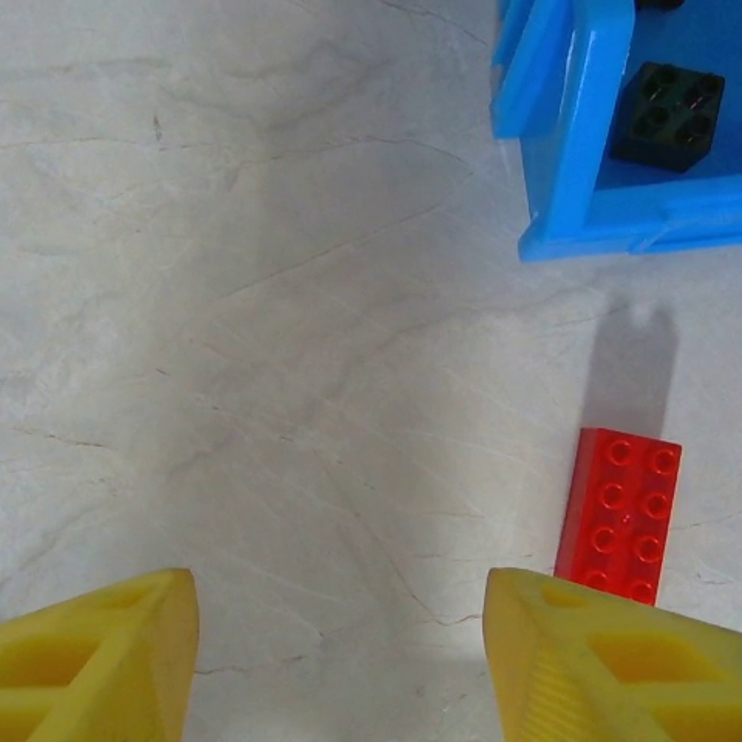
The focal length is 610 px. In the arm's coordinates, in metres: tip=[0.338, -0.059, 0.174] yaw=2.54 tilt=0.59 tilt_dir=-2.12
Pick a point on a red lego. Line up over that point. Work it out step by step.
Red lego: pixel (616, 526)
Spot straight below the gripper: (350, 512)
Error right in the picture ≈ 0.097 m
Error up in the picture ≈ -0.004 m
Picture right, in the arm's axes = (cos(yaw), sin(yaw)) = (cos(2.54), sin(2.54)) = (-0.824, 0.566)
Picture up, in the arm's axes = (-sin(yaw), cos(yaw)) = (-0.566, -0.824)
Move = error right × picture right + error up × picture up = 0.097 × (-0.824, 0.566) + (-0.004) × (-0.566, -0.824) = (-0.078, 0.058) m
New position = tip + move = (0.338, -0.059) + (-0.078, 0.058) = (0.260, -0.001) m
Length of the move = √((-0.078)² + 0.058²) = 0.097 m
Lined up already (within 0.02 m)? 0.097 ≥ 0.02, so no
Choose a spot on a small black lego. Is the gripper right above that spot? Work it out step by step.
Small black lego: pixel (663, 124)
Spot straight below the gripper: (350, 512)
Error right in the picture ≈ 0.122 m
Error up in the picture ≈ 0.148 m
Picture right, in the arm's axes = (cos(yaw), sin(yaw)) = (cos(2.54), sin(2.54)) = (-0.824, 0.566)
Picture up, in the arm's axes = (-sin(yaw), cos(yaw)) = (-0.566, -0.824)
Move = error right × picture right + error up × picture up = 0.122 × (-0.824, 0.566) + 0.148 × (-0.566, -0.824) = (-0.184, -0.053) m
New position = tip + move = (0.338, -0.059) + (-0.184, -0.053) = (0.154, -0.112) m
Length of the move = √((-0.184)² + (-0.053)²) = 0.191 m
Lined up (within 0.02 m)? 0.191 ≥ 0.02, so no
